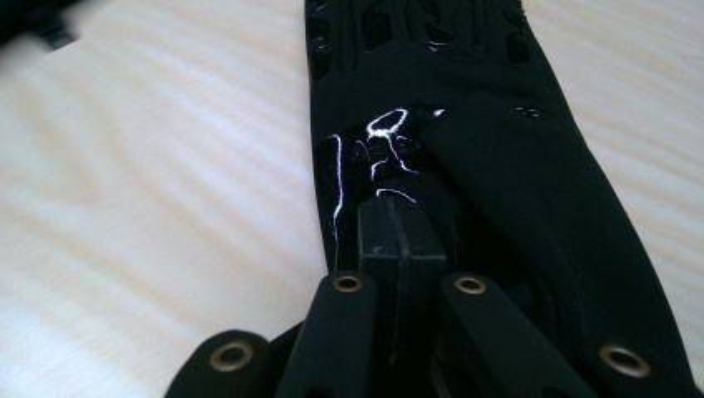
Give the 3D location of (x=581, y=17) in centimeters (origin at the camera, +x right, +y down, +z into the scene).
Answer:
(11.1, -8.8, 17.3)

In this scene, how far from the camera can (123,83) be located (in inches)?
5.41

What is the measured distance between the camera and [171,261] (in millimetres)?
113

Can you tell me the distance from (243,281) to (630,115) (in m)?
0.168

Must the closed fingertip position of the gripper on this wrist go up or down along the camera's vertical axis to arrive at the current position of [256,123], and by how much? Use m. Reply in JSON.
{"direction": "up", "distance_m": 0.035}

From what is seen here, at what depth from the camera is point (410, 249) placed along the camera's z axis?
0.077 metres

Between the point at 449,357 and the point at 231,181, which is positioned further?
the point at 231,181

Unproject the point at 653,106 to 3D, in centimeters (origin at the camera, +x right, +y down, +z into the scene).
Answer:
(12.9, -3.9, 15.4)

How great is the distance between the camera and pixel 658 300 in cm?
9.2

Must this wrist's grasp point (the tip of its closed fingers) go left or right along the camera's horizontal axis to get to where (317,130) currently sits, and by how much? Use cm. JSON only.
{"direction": "left", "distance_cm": 2.0}

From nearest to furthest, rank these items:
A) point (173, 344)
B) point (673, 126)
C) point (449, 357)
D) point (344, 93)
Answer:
point (449, 357)
point (173, 344)
point (344, 93)
point (673, 126)

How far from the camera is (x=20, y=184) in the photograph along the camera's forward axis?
0.389 ft

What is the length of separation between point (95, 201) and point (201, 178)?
0.113 ft

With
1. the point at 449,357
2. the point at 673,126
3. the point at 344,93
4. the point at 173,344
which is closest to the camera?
the point at 449,357

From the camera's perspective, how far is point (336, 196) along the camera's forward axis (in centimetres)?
10.3

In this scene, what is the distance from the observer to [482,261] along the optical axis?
9.7 cm

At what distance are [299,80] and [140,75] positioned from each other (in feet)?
0.203

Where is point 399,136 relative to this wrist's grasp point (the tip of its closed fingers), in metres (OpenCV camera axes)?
(0.006, -0.026, 0.002)

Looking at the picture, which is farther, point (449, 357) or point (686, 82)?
point (686, 82)

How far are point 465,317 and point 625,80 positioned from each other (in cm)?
15.8

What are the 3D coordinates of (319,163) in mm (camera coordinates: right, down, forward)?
(-10, -11, 112)

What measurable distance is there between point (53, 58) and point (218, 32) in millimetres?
63

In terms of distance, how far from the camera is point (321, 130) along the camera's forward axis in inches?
4.57

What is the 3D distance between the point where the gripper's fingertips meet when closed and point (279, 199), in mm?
36

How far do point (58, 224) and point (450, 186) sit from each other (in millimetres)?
124

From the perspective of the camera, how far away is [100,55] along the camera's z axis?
142 mm

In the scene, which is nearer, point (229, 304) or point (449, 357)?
point (449, 357)
